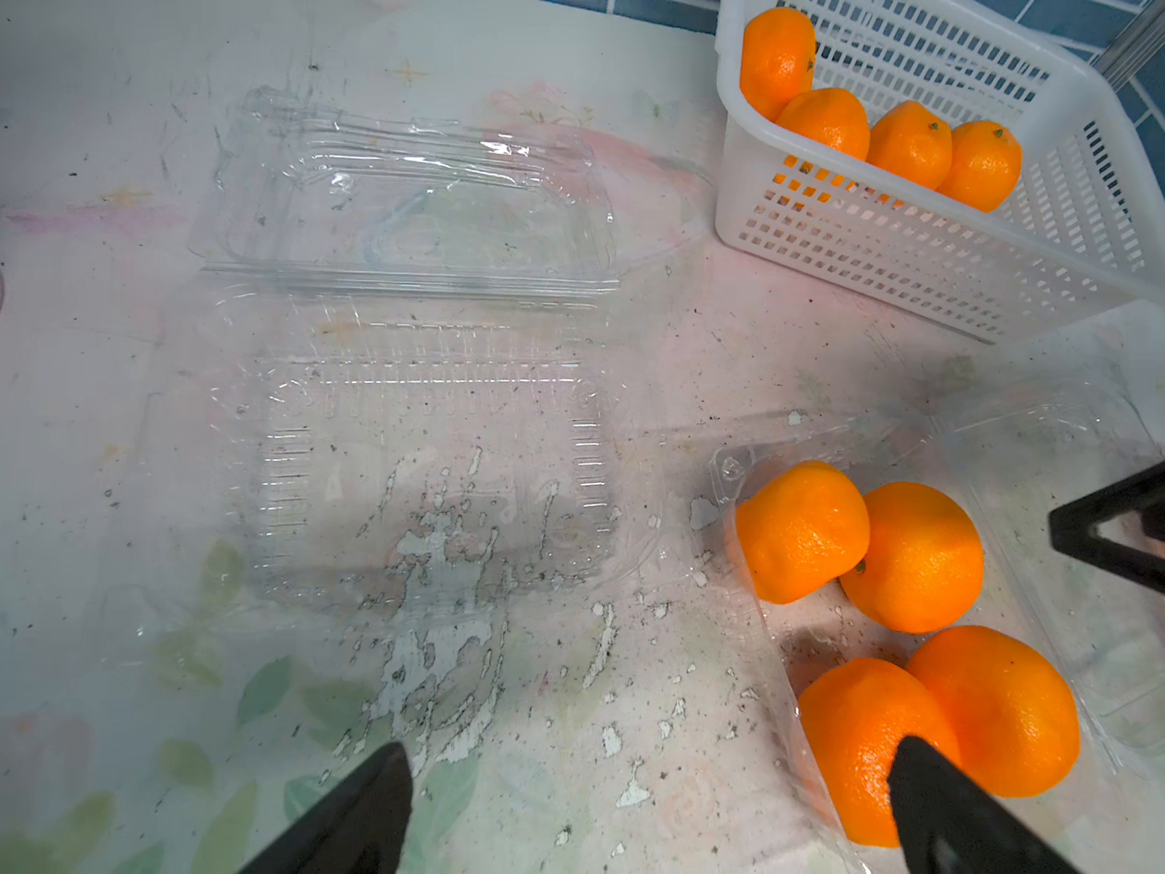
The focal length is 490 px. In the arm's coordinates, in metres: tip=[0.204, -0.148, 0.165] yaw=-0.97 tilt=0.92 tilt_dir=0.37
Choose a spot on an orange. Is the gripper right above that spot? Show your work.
Orange: at (868, 705)
Spot straight below the gripper: (556, 715)
Gap right in the picture ≈ 0.135 m
Gap up in the picture ≈ 0.004 m
Picture right, in the arm's axes = (cos(yaw), sin(yaw)) = (cos(-0.97), sin(-0.97)) = (0.565, -0.825)
Picture up, in the arm's axes = (-sin(yaw), cos(yaw)) = (0.825, 0.565)
Move = gap right × picture right + gap up × picture up = 0.135 × (0.565, -0.825) + 0.004 × (0.825, 0.565) = (0.080, -0.109) m
New position = tip + move = (0.204, -0.148) + (0.080, -0.109) = (0.284, -0.257) m
Length of the move = √(0.080² + (-0.109)²) = 0.135 m
Lined up (within 0.02 m)? 0.135 ≥ 0.02, so no
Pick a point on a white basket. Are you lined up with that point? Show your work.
White basket: at (1004, 274)
Spot straight below the gripper: (556, 715)
Gap right in the picture ≈ 0.288 m
Gap up in the picture ≈ 0.266 m
Picture right, in the arm's axes = (cos(yaw), sin(yaw)) = (cos(-0.97), sin(-0.97)) = (0.565, -0.825)
Picture up, in the arm's axes = (-sin(yaw), cos(yaw)) = (0.825, 0.565)
Move = gap right × picture right + gap up × picture up = 0.288 × (0.565, -0.825) + 0.266 × (0.825, 0.565) = (0.382, -0.087) m
New position = tip + move = (0.204, -0.148) + (0.382, -0.087) = (0.586, -0.235) m
Length of the move = √(0.382² + (-0.087)²) = 0.392 m
Lined up (within 0.02 m)? 0.392 ≥ 0.02, so no
